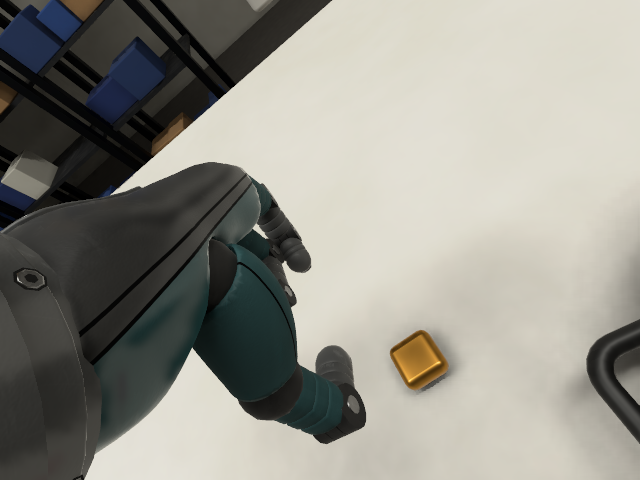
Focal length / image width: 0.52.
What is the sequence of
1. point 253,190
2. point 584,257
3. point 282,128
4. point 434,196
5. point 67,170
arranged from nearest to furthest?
point 253,190 < point 584,257 < point 434,196 < point 282,128 < point 67,170

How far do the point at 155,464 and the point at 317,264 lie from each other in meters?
0.242

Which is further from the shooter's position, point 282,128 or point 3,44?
point 3,44

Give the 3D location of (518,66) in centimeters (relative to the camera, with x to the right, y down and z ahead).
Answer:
(18.3, -16.0, 31.3)

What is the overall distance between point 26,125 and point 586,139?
4.476 meters

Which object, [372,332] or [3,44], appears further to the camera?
[3,44]

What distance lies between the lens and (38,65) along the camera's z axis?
170.2cm

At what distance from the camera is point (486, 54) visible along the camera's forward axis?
342mm

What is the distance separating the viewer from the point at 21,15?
5.113ft

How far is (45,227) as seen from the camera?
0.204ft

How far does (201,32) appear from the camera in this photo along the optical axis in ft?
10.493

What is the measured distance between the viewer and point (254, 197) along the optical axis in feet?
0.415

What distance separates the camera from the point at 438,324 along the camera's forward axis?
24.2 cm

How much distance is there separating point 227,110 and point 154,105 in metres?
3.489

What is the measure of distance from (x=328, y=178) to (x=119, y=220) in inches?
12.80

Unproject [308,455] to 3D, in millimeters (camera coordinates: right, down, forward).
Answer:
(-8, 157, 247)

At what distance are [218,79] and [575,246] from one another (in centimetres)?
336.9

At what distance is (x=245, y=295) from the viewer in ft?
0.290

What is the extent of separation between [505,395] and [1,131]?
4.611m

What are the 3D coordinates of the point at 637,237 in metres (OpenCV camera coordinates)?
(0.191, -0.002, 0.204)

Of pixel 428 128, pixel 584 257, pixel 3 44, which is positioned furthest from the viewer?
pixel 3 44

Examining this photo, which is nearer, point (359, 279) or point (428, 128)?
point (359, 279)

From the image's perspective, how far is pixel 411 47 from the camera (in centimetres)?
41.5
